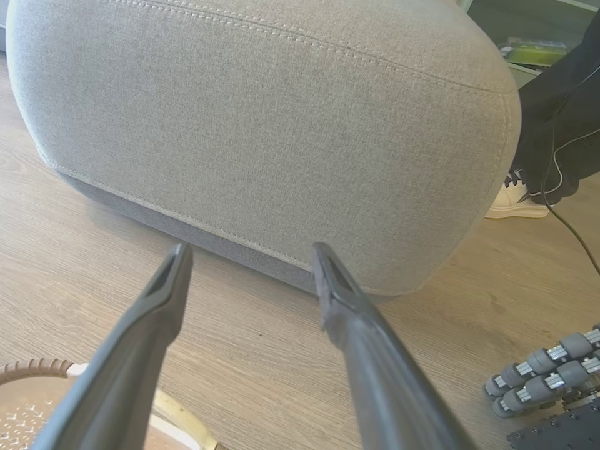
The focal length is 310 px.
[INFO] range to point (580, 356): 31.0 cm
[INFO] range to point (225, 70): 25.1 cm
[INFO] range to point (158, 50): 25.4 cm
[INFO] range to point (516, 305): 59.1 cm
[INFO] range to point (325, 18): 24.7 cm
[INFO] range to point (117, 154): 32.7 cm
